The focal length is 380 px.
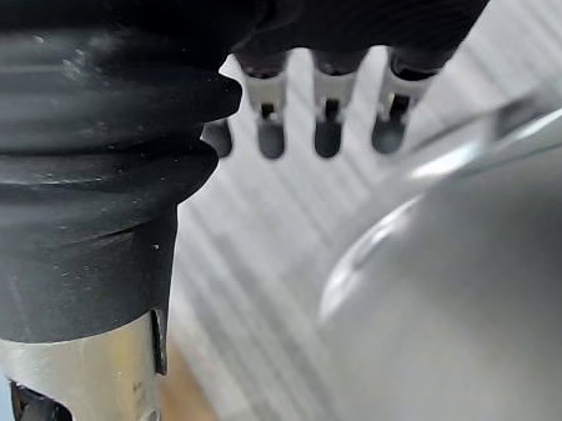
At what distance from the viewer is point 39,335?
2.50 inches

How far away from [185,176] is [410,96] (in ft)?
0.40

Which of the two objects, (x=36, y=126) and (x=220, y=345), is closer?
(x=36, y=126)

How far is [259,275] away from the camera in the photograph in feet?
1.93

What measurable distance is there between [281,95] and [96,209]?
11.8 centimetres

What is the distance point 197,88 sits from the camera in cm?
6.2

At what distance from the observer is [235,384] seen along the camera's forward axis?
1.996 feet

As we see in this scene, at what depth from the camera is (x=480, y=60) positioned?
1.715ft

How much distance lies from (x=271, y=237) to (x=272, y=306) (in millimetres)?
106

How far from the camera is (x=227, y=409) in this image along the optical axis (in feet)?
2.01

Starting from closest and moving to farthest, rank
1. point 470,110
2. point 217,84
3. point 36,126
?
point 36,126
point 217,84
point 470,110

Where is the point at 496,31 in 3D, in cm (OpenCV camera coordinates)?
(30.0, -24.9, 51.5)

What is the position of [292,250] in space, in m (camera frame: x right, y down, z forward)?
(0.018, 0.060, 0.574)

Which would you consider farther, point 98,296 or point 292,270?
point 292,270

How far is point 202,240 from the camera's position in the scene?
0.60 m

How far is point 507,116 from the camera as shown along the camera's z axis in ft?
1.70

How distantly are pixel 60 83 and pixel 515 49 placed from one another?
2.024 feet

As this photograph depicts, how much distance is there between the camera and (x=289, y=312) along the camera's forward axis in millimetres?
580

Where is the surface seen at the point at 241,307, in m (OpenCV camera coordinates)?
(-0.062, 0.152, 0.595)

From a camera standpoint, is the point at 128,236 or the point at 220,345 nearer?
the point at 128,236

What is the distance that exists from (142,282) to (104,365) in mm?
16

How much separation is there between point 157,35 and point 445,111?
1.837ft

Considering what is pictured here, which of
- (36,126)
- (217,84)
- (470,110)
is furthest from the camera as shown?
(470,110)
